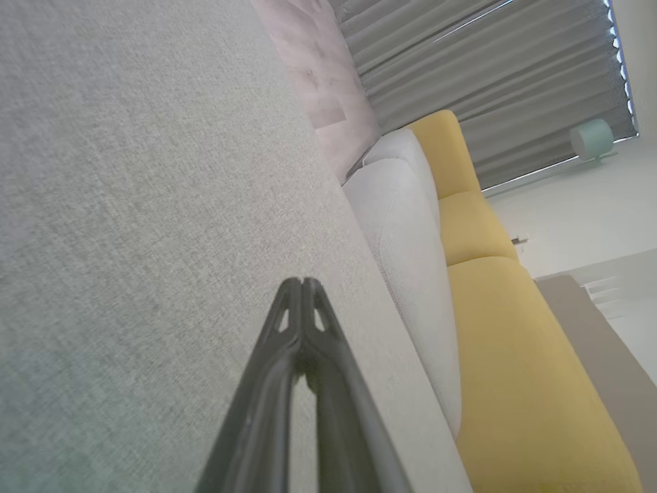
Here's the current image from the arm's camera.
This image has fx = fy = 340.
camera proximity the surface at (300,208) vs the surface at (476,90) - The surface at (300,208)
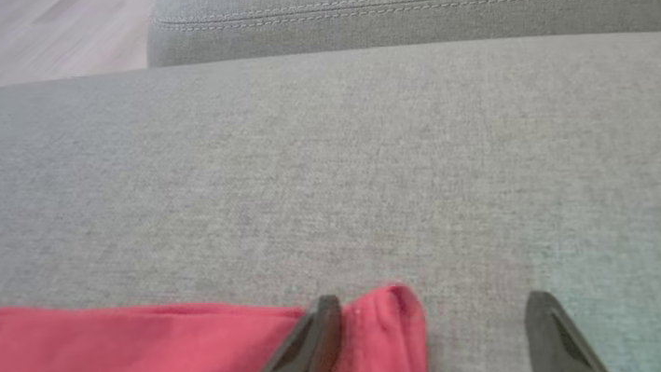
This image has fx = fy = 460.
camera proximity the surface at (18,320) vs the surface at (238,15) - The surface at (18,320)
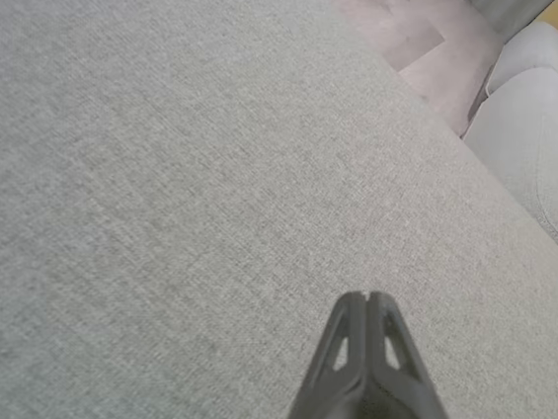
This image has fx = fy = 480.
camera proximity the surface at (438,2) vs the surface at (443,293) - The surface at (443,293)
